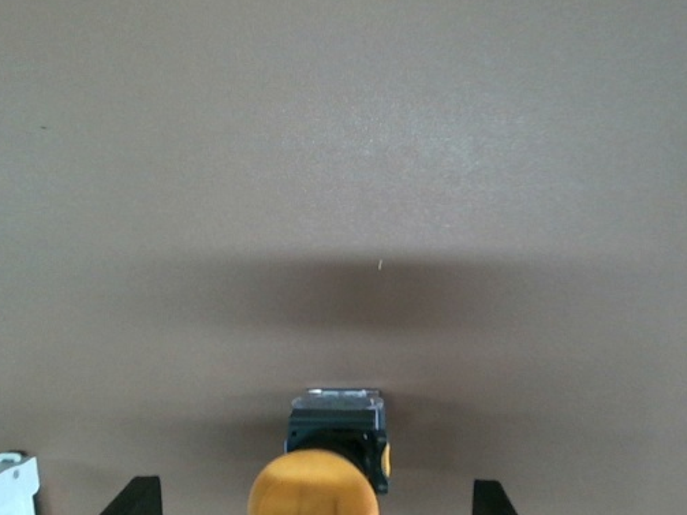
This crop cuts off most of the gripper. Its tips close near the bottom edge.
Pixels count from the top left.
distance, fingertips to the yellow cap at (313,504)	1.4 centimetres
